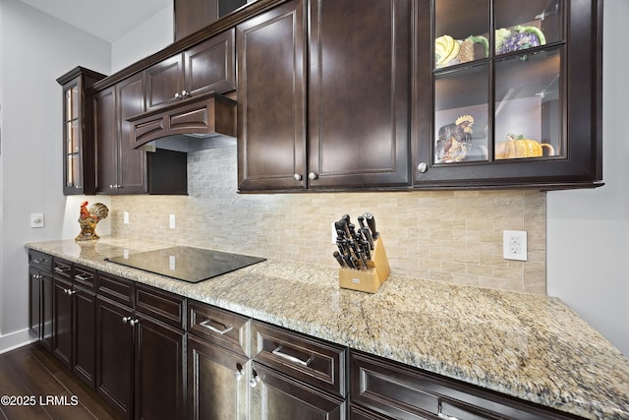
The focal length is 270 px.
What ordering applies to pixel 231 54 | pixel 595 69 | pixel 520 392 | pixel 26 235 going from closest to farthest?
pixel 520 392 < pixel 595 69 < pixel 231 54 < pixel 26 235

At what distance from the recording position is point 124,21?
8.80 feet

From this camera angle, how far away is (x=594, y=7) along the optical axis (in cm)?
82

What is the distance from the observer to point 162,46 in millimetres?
2531

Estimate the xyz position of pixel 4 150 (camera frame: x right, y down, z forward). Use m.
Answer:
(-2.74, -0.52, 2.39)

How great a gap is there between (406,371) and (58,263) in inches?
104

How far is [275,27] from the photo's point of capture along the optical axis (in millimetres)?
1387

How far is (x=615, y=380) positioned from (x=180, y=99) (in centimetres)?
225

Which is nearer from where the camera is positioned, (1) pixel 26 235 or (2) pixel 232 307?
(2) pixel 232 307

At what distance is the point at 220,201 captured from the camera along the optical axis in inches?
81.7

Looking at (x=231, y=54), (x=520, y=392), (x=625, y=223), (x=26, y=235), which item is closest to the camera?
(x=520, y=392)

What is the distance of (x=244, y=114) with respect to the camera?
4.91 feet

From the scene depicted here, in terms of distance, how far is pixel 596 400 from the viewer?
0.58 m

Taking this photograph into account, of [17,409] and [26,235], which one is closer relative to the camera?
[17,409]

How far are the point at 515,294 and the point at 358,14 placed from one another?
1.39 meters

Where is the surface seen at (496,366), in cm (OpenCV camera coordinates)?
(46, 40, 69)

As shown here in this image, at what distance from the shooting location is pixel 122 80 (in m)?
2.18

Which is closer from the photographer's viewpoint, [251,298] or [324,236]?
[251,298]

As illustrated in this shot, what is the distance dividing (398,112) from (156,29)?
8.95ft

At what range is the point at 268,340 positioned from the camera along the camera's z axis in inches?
40.9

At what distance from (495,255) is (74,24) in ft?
13.6

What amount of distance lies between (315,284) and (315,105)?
85 cm

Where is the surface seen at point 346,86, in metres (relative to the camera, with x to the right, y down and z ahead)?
(0.14, -0.55, 1.20)
